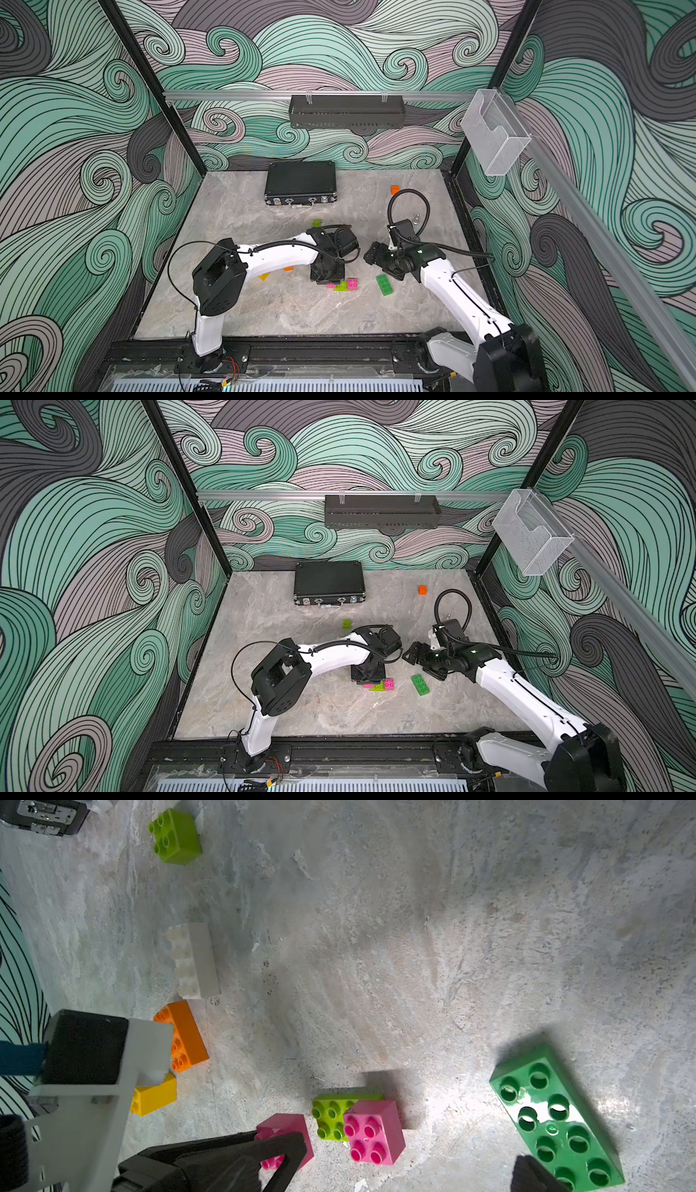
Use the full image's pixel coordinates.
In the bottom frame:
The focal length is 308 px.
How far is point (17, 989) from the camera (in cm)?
54.1
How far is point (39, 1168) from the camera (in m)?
0.128
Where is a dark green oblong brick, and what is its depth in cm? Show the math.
Position in the image: (556, 1122)
Opposite edges: (525, 1145), (588, 1105)
Span in pixels = sqrt((588 - 525)^2 + (1145 - 1105)^2) = 75 px
Physical span ≈ 3.5 cm
Distance = focal length * physical span / span in pixels = 308 * 3.5 / 75 = 14.4 cm
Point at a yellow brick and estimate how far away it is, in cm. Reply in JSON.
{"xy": [153, 1096], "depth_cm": 34.5}
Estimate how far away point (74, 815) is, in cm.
34.1
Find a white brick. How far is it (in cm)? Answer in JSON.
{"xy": [193, 961], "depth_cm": 27.4}
